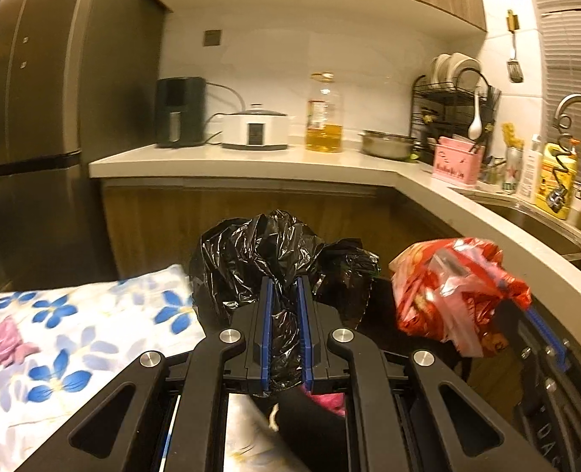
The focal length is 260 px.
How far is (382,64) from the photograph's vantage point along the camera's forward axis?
106.6 centimetres

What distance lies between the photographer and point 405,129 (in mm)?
1216

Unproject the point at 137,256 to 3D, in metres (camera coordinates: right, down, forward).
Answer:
(-0.545, 0.079, 0.820)

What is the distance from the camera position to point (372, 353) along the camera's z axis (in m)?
0.071

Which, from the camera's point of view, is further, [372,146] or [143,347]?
[372,146]

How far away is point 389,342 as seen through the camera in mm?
275

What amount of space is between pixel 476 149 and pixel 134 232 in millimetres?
1112

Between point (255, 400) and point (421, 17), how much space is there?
1.474 m

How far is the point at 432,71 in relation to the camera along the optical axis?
0.882 metres

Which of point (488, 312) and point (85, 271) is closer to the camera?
point (488, 312)

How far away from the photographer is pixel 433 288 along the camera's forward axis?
0.443 ft

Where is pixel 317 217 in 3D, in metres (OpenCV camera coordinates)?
(0.083, -0.057, 0.797)

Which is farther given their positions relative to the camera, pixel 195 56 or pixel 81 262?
pixel 195 56

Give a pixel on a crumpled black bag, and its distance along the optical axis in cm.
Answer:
[262,250], 12.4 cm

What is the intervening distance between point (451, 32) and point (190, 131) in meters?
1.375

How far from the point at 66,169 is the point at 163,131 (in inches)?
17.58

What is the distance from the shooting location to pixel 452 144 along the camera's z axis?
656mm

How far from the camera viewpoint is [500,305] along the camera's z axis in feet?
0.361
